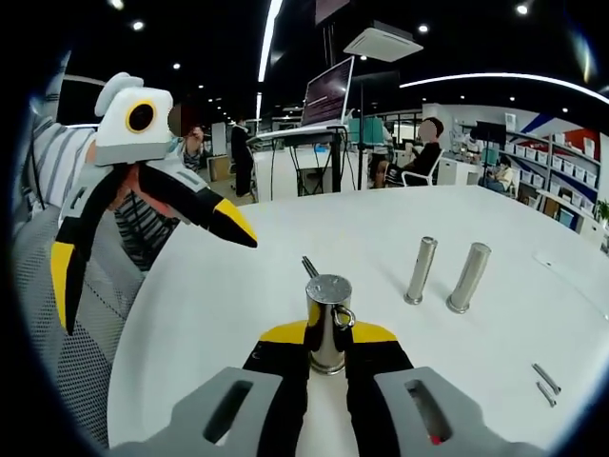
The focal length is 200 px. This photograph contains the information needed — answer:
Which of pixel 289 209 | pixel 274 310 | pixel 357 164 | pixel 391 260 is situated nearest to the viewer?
pixel 274 310

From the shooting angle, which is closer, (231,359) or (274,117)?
(231,359)

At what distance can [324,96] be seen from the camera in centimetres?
58.1

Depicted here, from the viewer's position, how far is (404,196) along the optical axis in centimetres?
48.7

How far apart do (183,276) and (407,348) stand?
244 mm

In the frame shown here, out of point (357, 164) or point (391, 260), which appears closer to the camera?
point (391, 260)

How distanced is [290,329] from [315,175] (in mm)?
2483

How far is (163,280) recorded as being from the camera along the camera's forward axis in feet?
0.618

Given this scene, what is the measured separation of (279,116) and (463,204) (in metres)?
5.637

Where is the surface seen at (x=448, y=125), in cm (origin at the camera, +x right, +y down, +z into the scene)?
(377.8, -308.0, 427.2)

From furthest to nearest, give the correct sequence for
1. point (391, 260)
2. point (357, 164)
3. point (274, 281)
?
point (357, 164), point (391, 260), point (274, 281)

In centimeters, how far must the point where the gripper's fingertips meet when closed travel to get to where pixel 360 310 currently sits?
4.7

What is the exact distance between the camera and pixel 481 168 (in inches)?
107.52

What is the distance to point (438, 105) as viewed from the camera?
4326mm

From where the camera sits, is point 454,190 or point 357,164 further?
point 357,164

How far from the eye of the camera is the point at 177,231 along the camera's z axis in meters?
0.319

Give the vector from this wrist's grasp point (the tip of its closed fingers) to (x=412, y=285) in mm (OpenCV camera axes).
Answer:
(78, -16, 31)

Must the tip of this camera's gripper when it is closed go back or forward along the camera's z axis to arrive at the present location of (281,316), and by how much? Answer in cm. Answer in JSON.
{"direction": "forward", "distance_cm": 3.0}

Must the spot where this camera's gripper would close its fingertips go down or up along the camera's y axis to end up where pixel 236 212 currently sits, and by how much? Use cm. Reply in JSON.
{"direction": "up", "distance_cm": 7.8}

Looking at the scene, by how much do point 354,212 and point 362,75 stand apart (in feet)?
6.017

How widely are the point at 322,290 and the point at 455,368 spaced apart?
0.120m

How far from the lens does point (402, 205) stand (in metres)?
0.416

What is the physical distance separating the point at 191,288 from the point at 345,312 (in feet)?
0.596

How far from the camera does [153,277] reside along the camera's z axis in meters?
0.191

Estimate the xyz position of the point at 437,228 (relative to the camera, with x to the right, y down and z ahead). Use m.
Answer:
(0.208, -0.007, 0.306)

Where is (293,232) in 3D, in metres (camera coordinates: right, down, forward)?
(-0.036, 0.001, 0.302)

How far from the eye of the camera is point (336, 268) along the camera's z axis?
0.714ft
